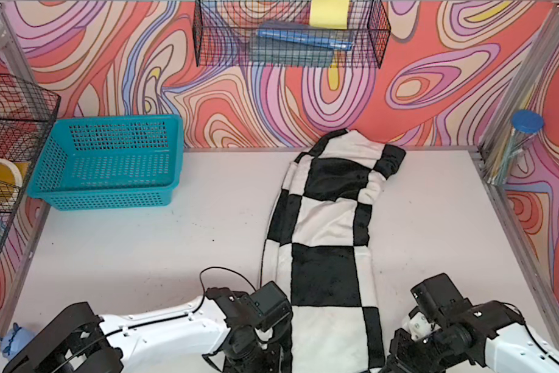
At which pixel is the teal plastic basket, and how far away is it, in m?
(142, 166), 1.194 m
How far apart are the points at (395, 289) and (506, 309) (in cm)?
36.2
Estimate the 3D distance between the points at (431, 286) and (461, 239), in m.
0.412
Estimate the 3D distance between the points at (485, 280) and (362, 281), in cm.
27.5
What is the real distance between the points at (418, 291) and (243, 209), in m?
0.500
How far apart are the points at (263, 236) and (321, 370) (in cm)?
32.4
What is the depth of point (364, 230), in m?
1.052
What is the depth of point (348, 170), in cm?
114.2
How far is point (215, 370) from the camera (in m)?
0.702
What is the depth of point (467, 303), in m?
0.675
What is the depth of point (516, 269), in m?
1.001
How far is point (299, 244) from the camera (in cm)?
101.0
